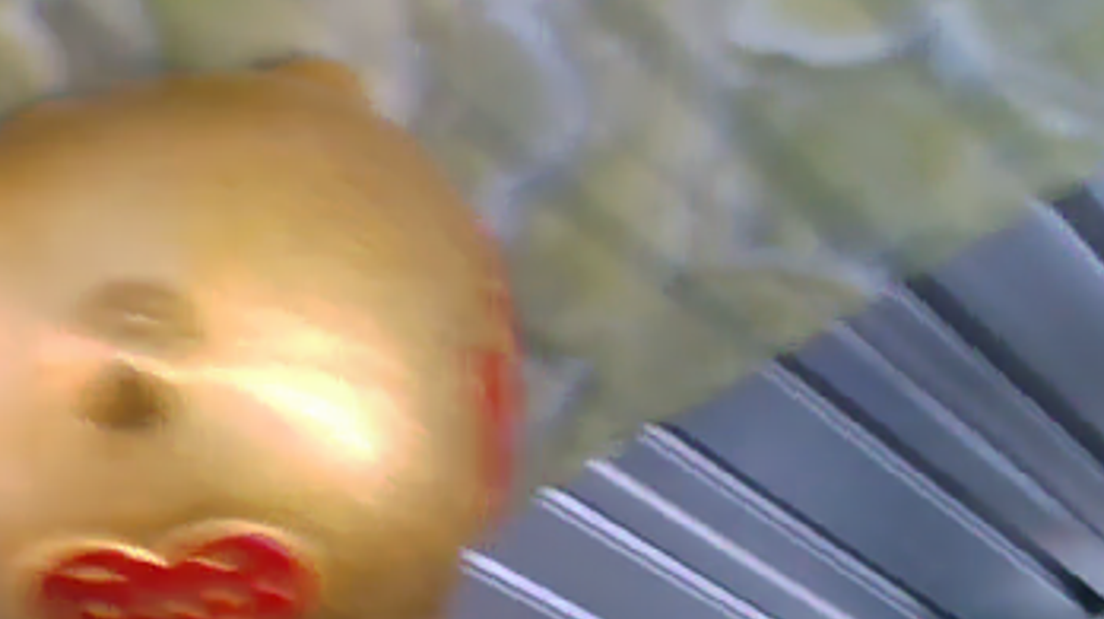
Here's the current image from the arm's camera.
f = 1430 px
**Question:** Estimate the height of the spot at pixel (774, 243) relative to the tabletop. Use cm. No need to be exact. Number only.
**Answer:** 0

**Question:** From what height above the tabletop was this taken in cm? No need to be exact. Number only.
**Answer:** 27

